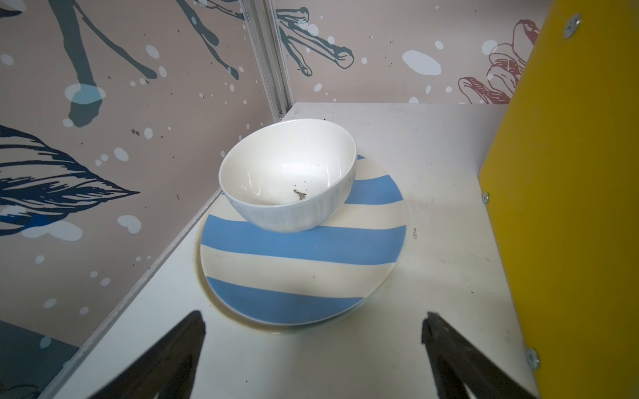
### For alignment with the striped plate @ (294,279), is a left correction of the hand required? Yes or no?
Yes.

### Is the gripper going to be short of the striped plate even after moving 7 in in the direction it points? Yes or no?
No.

